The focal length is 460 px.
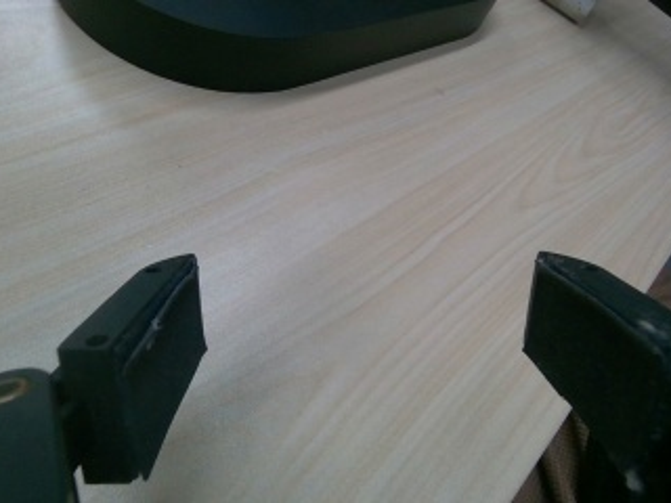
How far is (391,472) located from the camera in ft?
0.47

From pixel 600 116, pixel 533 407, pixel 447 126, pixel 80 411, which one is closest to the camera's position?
pixel 80 411

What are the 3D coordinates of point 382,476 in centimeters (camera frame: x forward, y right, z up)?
(14.0, 1.4, -7.0)

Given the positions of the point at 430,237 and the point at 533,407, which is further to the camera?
the point at 430,237

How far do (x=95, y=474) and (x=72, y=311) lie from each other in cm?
8.1

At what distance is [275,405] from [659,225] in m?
0.25

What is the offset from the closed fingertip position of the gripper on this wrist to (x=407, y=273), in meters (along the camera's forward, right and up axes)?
(0.071, 0.023, -0.001)

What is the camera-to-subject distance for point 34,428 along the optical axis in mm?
53

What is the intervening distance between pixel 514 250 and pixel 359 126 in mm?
93

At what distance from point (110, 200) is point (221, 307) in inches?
2.15

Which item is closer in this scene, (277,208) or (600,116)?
(277,208)

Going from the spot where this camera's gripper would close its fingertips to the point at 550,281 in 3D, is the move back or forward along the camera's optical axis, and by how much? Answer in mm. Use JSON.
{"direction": "back", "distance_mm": 24}

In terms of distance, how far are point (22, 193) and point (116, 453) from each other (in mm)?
118

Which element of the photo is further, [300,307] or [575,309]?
[300,307]

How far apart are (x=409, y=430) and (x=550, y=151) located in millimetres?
194

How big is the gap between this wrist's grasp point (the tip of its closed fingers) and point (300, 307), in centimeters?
5.2

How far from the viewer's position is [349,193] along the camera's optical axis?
0.644 feet

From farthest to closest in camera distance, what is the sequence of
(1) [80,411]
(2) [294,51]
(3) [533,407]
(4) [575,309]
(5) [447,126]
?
(5) [447,126] > (2) [294,51] > (3) [533,407] > (4) [575,309] > (1) [80,411]

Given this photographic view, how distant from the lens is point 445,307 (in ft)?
0.60

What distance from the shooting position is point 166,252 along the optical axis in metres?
0.15

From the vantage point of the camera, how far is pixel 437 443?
15.2 cm

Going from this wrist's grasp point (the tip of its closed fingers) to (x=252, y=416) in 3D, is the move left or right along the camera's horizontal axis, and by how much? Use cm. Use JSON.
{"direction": "left", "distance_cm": 3.1}

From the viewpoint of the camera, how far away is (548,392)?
0.582ft

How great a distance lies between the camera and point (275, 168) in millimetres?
189

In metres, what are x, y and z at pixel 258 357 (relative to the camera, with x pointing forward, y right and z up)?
(0.146, -0.025, -0.034)

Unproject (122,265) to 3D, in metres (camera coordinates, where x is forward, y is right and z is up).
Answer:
(0.146, -0.069, -0.004)

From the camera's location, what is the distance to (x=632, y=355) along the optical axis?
7.1cm
